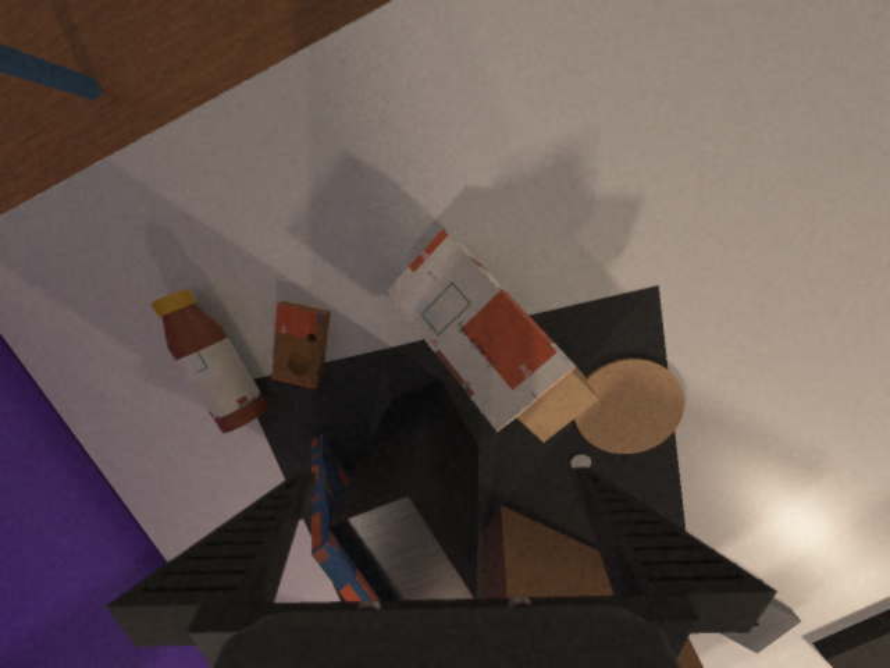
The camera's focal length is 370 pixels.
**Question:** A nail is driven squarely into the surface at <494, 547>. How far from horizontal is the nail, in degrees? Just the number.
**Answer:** 0

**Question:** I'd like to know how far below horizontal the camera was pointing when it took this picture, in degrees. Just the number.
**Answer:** 72

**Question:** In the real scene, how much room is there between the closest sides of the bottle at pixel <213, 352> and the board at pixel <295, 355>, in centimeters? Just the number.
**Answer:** 1.7

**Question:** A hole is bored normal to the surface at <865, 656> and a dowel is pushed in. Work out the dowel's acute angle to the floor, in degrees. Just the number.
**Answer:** 90

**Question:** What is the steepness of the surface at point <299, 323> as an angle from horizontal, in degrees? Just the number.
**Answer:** 0

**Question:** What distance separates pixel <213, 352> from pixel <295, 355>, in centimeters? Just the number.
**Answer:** 6.4

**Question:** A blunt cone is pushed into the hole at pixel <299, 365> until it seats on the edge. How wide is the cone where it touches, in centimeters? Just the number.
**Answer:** 2.1

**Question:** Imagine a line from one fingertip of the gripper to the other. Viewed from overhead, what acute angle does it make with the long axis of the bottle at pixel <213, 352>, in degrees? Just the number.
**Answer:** 68

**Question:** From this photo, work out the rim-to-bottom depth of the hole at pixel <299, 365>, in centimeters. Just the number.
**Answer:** 0.7

